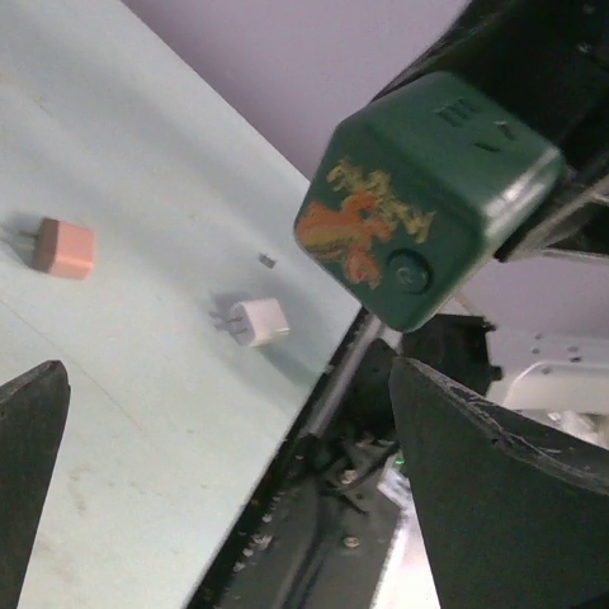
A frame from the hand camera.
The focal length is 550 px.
What's the minimum gripper opening that fits around the white two-prong plug at (x=258, y=322) in metres? Leave out the unit. Answer: 0.053
I'm about to grab the dark green adapter cube at (x=437, y=174). How wide is it in metres? Leave out the unit. Answer: 0.073
For my depth test, please say which of the dark green adapter cube at (x=437, y=174) and the white two-prong plug at (x=258, y=322) is the farther object. Answer: white two-prong plug
